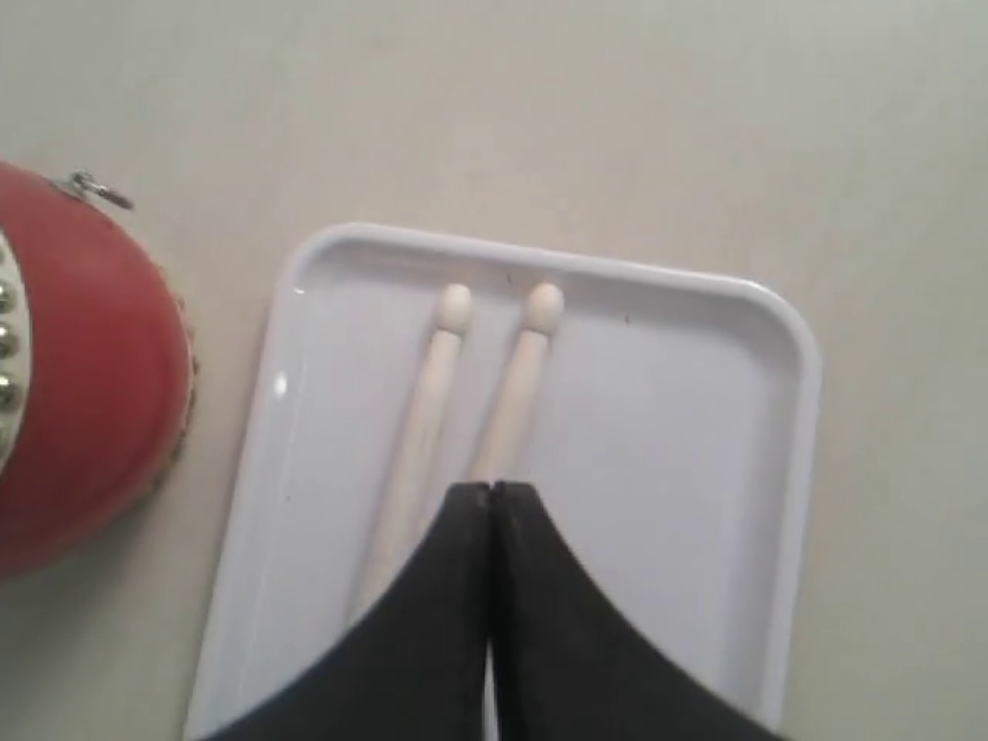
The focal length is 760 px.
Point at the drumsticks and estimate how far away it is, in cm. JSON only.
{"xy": [527, 362], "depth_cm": 27.6}
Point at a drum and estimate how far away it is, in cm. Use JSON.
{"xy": [76, 402], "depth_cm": 21.4}
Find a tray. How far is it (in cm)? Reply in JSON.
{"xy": [693, 434], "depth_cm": 26.6}
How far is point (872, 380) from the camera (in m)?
0.261
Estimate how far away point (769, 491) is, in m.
0.260
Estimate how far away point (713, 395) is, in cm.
26.7
